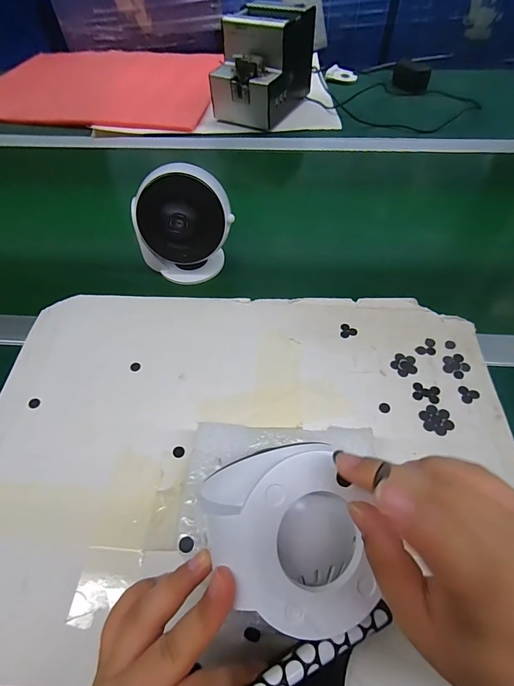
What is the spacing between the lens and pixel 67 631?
25.5cm

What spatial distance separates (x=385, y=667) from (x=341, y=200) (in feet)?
3.933

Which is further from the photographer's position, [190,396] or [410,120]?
[410,120]

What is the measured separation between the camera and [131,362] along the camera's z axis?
383mm

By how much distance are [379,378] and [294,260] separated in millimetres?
1017

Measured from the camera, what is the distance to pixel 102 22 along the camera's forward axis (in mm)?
897

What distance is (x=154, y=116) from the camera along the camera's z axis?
0.857 m

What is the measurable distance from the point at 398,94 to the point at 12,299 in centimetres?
92.4

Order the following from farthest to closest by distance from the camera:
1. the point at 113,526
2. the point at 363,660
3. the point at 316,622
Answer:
the point at 113,526
the point at 363,660
the point at 316,622

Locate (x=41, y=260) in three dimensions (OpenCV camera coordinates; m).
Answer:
(-0.483, -0.185, 0.805)

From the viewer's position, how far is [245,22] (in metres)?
0.624

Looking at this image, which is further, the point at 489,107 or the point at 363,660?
the point at 489,107

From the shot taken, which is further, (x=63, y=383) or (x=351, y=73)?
(x=351, y=73)

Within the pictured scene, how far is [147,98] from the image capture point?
0.882 meters

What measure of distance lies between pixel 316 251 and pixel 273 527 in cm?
121.4

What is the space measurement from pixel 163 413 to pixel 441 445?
261 millimetres

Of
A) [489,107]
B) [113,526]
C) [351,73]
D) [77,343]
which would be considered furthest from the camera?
[351,73]

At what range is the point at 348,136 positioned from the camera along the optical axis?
698 millimetres

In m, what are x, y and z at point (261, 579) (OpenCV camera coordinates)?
(0.002, 0.114, 0.173)

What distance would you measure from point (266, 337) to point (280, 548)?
0.237 meters

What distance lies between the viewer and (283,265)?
4.387ft

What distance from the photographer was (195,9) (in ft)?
2.890

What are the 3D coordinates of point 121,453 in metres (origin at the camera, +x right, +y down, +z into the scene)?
(-0.124, 0.102, 0.330)
